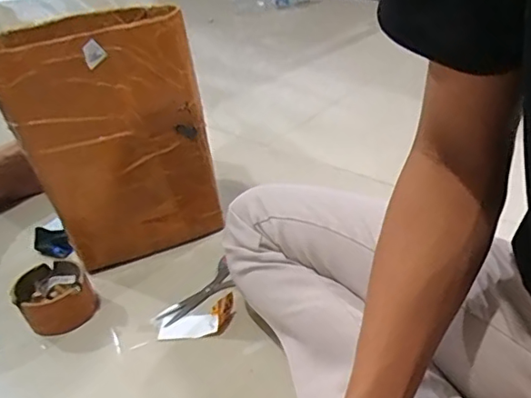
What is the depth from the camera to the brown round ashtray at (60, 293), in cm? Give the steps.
Edges: (23, 317), (88, 277)
True span across the line of sight ≈ 9.1 cm
Span in the image = √((88 - 23)² + (317 - 277)²) = 76 px
Focal length ≈ 540 px
Depth = focal length · true span / span in the image = 540 · 9.1 / 76 = 64.7 cm
